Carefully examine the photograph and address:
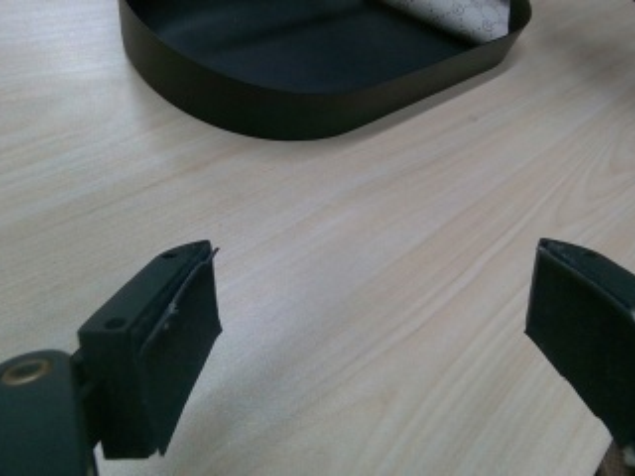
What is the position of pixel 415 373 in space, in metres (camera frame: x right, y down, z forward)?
(0.037, 0.051, 0.160)

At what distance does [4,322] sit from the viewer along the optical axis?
13.6 centimetres

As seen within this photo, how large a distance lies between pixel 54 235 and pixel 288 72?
14.5 cm

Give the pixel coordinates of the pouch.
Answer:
[457,14]

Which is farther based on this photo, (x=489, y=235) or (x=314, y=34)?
(x=314, y=34)

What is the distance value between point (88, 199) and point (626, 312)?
17.1 cm

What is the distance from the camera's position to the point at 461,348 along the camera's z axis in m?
0.171

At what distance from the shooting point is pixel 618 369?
2.71 inches

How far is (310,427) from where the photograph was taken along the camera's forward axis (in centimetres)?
14.1

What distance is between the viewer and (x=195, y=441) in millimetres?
131

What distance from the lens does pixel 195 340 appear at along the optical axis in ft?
0.285

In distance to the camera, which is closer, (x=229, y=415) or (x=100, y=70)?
(x=229, y=415)

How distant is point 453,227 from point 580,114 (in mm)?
173

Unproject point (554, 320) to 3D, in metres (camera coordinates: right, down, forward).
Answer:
(0.048, 0.017, 0.085)

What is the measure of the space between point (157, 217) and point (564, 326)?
0.143 m

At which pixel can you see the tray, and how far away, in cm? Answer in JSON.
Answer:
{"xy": [288, 94], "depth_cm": 18.5}

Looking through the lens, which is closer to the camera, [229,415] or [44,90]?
[229,415]

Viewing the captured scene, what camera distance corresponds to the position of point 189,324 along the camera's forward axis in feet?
0.275

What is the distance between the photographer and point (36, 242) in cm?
15.2
